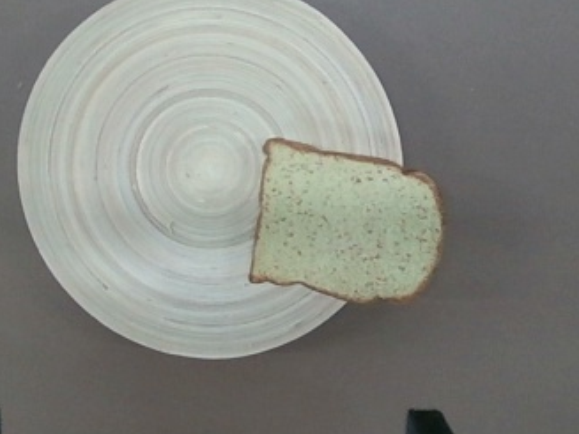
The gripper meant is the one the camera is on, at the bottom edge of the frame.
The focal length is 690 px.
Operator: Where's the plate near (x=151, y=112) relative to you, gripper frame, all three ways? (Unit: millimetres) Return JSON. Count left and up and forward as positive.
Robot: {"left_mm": 70, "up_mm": 69, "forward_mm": 397}
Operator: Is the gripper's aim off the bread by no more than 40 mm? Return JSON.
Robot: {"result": false}
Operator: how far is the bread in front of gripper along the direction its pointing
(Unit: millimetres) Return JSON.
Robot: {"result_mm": 354}
